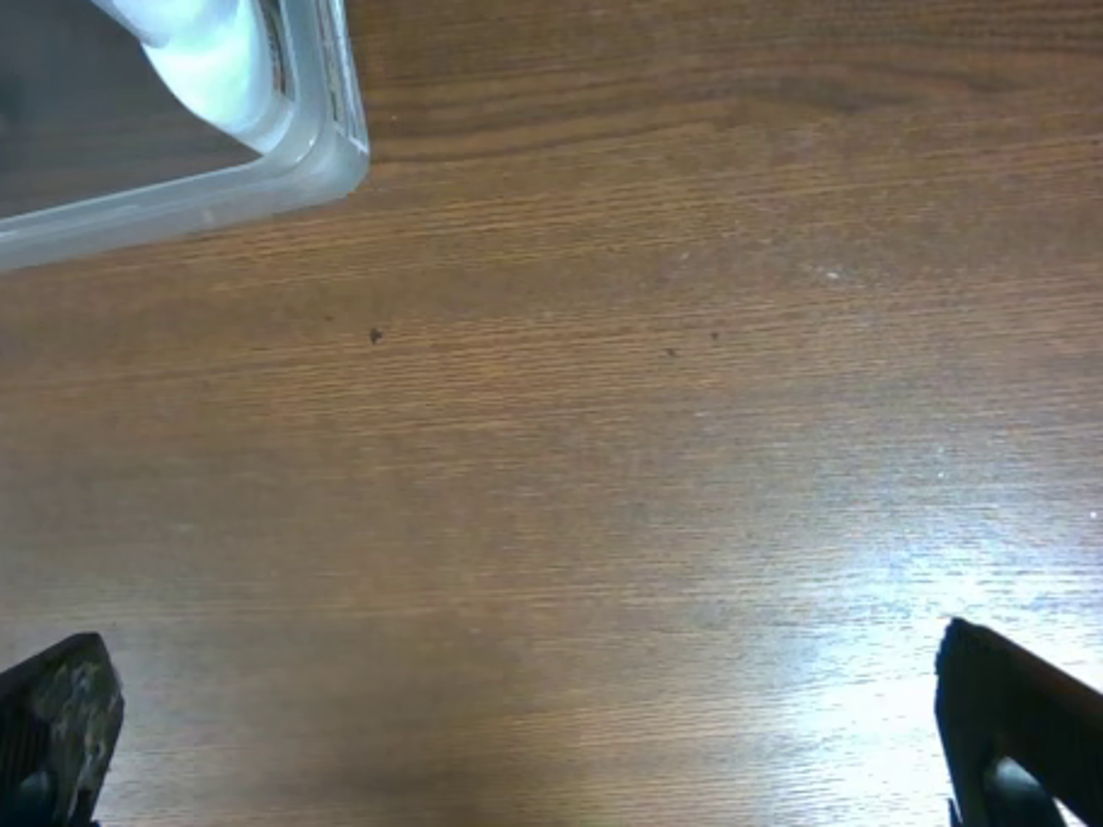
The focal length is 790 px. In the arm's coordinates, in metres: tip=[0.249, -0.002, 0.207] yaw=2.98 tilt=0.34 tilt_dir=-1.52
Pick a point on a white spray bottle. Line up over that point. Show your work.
White spray bottle: pixel (189, 3)
Going straight down, the gripper lands at: (540, 428)
Error right in the image ≈ -0.083 m
Error up in the image ≈ 0.120 m
Image right, in the arm's axes = (cos(yaw), sin(yaw)) = (cos(2.98), sin(2.98)) = (-0.987, 0.161)
Image up, in the arm's axes = (-sin(yaw), cos(yaw)) = (-0.161, -0.987)
Move = error right * image right + error up * image up = -0.083 * (-0.987, 0.161) + 0.120 * (-0.161, -0.987) = (0.063, -0.132) m
Goal = tip + move = (0.249, -0.002) + (0.063, -0.132) = (0.312, -0.134) m
Length of the move = sqrt(0.063^2 + (-0.132)^2) = 0.146 m
Lined up already (within 0.02 m)? 0.146 >= 0.02, so no
